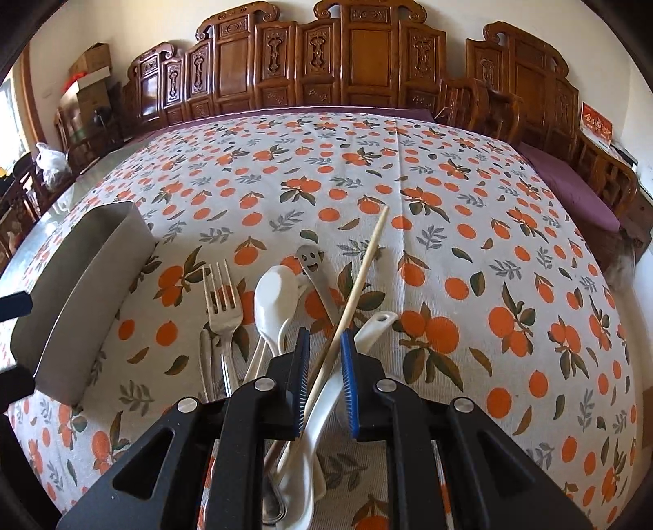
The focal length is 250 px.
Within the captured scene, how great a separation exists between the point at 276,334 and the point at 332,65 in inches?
48.76

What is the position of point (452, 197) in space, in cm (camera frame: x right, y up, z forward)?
(14.9, 9.1, 25.7)

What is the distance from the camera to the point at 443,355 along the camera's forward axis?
0.14 metres

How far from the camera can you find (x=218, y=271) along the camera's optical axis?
0.20 metres

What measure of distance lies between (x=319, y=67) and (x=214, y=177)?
1018mm

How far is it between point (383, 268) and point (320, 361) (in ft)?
0.29

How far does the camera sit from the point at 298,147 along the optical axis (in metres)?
0.36

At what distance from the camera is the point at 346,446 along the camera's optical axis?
0.11 metres

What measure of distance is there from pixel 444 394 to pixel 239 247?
7.78 inches

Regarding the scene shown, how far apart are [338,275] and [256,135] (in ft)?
1.25

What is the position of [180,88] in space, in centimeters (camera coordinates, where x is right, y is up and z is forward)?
(-87.5, 113.0, 101.5)

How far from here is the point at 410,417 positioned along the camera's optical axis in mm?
63

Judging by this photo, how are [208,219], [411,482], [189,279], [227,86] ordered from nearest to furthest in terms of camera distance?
1. [411,482]
2. [189,279]
3. [208,219]
4. [227,86]

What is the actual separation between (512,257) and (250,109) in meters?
1.34

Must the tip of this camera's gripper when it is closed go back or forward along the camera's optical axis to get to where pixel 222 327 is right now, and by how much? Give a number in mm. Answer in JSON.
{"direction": "forward", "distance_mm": 34}

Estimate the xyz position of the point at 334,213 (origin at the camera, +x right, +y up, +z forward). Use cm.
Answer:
(0.9, 5.9, 23.8)

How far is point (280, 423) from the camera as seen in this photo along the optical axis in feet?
0.21

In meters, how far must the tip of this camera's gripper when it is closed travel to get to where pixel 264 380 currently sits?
0.05

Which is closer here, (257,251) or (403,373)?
(403,373)

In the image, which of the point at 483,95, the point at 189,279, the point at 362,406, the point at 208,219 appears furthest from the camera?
the point at 483,95

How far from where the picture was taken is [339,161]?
1.031ft

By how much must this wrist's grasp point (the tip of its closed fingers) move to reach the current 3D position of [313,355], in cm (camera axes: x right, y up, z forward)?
(-0.8, -1.3, 2.0)

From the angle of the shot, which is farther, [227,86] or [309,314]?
[227,86]

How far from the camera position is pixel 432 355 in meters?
0.14

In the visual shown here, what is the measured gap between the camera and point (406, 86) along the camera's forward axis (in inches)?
33.52

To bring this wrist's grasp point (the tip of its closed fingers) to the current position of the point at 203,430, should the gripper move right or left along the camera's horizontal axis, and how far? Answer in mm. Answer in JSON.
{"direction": "left", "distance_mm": 39}

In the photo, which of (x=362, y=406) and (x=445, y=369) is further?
(x=445, y=369)
